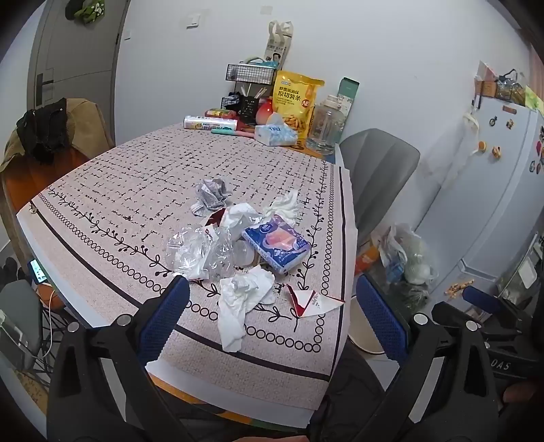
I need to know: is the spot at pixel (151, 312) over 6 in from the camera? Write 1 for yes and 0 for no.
0

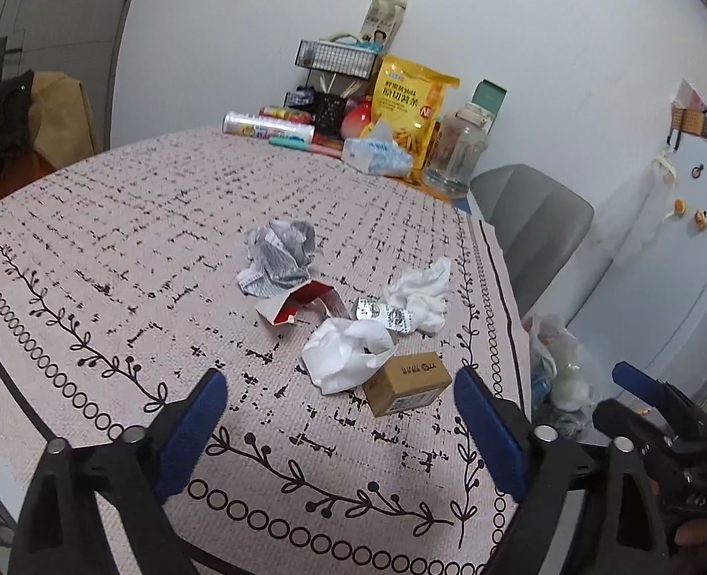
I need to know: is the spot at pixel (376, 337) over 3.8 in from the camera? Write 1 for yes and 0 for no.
1

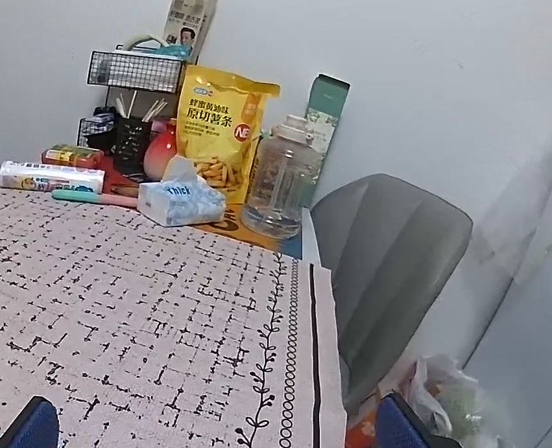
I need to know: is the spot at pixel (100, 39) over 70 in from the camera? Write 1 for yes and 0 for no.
0

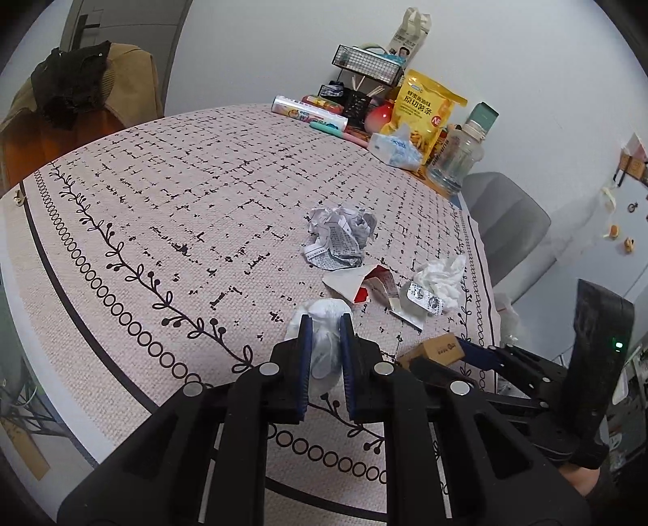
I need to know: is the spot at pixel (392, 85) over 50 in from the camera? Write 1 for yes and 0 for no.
0

